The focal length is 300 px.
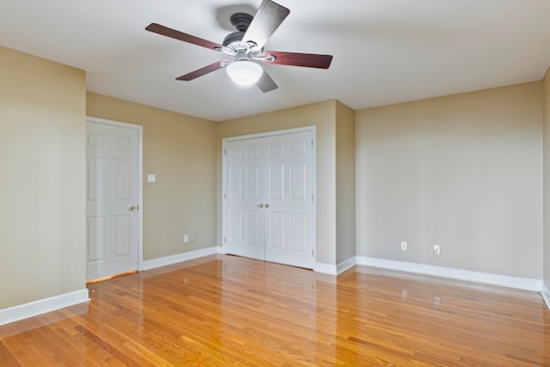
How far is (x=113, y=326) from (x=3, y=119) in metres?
2.04

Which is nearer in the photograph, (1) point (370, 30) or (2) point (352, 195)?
(1) point (370, 30)

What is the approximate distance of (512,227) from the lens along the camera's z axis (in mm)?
3412

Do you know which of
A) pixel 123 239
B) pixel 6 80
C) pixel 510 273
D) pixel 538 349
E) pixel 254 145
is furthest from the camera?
pixel 254 145

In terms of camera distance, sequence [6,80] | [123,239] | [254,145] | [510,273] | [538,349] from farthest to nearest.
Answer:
1. [254,145]
2. [123,239]
3. [510,273]
4. [6,80]
5. [538,349]

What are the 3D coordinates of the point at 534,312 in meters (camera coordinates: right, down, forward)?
(2.46, 1.22, 2.70)

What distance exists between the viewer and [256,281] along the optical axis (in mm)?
3863

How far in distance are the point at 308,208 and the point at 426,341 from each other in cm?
243

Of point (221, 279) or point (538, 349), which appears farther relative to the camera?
point (221, 279)

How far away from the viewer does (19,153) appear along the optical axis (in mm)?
2876

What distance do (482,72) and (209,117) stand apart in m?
3.97

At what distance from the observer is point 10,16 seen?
235 centimetres

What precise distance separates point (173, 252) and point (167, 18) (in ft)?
11.6

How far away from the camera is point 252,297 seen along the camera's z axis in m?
3.29

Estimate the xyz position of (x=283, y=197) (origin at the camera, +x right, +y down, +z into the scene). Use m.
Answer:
(0.13, 0.22, 4.72)

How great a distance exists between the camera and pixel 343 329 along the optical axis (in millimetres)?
2482

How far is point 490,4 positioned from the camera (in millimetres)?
2008

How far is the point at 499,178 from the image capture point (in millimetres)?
3509

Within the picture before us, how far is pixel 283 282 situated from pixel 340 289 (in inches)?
29.1

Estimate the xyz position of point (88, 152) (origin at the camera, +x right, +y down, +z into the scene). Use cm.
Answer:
(-232, -37, 395)

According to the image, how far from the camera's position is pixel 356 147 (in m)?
4.66

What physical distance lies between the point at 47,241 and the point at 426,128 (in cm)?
455

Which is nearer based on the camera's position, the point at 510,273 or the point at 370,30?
the point at 370,30
